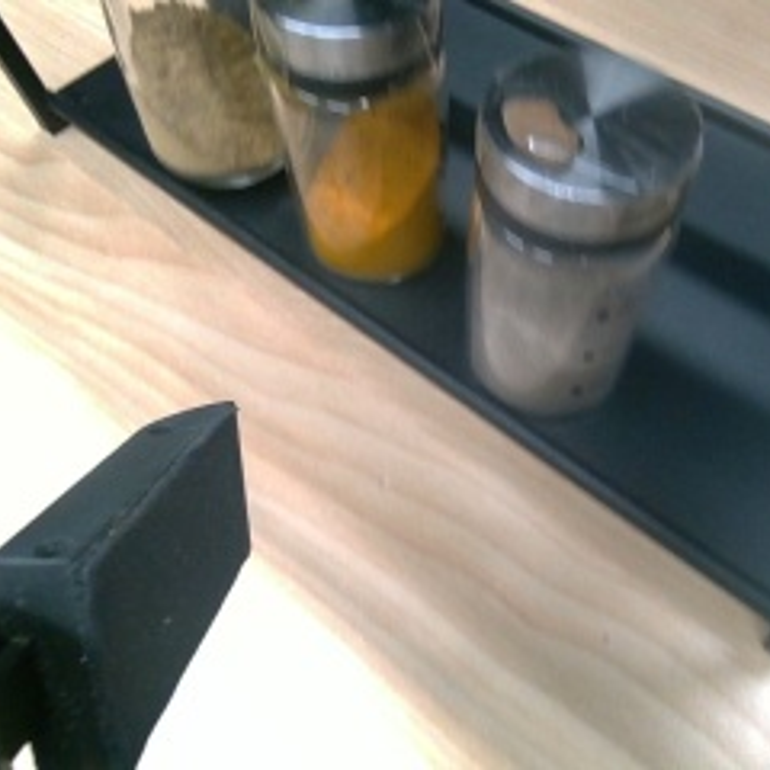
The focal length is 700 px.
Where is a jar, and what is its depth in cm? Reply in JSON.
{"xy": [348, 49], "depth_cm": 19.5}
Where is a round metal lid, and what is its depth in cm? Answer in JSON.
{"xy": [588, 123], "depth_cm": 18.1}
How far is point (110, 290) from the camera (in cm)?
29.7
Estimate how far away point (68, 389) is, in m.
0.27
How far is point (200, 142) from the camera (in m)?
0.28
